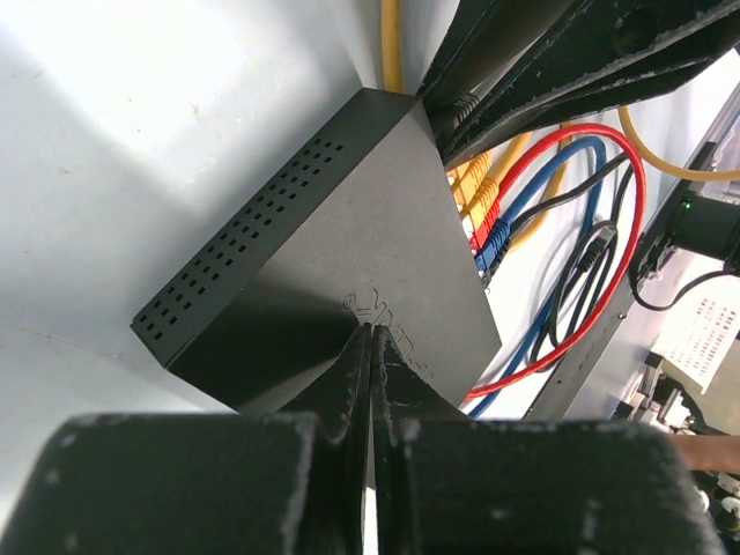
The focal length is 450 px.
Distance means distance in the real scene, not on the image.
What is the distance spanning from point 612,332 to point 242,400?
0.55 m

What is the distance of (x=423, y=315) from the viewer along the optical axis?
18.0cm

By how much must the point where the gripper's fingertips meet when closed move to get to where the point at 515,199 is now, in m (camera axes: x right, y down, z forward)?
(0.079, -0.062, 0.096)

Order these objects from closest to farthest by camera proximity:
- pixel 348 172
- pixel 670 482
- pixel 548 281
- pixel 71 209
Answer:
1. pixel 670 482
2. pixel 71 209
3. pixel 348 172
4. pixel 548 281

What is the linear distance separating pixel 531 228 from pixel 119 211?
22.1cm

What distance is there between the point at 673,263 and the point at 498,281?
1.645 feet

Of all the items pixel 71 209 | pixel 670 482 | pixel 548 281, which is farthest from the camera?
pixel 548 281

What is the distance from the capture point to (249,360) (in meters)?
0.12

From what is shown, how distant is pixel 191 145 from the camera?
4.59 inches

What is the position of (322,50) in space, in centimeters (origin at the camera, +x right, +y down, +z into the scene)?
(-1.5, -6.9, 13.3)

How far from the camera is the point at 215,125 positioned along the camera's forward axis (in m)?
0.12

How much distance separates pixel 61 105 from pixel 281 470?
10.0 cm

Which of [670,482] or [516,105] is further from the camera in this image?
[516,105]

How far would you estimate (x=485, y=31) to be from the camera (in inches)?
5.03

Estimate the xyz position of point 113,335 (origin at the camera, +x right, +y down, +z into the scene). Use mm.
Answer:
(-70, 15, 120)

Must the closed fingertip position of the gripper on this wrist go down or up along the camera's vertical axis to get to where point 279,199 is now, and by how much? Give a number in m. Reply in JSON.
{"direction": "up", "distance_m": 0.041}

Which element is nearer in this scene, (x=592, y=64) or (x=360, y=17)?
(x=592, y=64)

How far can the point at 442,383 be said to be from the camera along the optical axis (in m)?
0.21

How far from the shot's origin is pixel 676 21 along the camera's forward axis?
9.6 centimetres

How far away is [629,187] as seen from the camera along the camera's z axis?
0.40 meters

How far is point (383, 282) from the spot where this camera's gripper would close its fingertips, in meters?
0.02

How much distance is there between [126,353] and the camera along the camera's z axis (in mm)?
125

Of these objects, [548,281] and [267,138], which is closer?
[267,138]

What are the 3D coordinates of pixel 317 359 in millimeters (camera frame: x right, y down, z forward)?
(-18, 25, 144)

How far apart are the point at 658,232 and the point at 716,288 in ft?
1.40

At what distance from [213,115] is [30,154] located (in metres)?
0.04

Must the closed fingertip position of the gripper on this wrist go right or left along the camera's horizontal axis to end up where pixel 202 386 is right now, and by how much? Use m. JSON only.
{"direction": "left", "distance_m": 0.043}
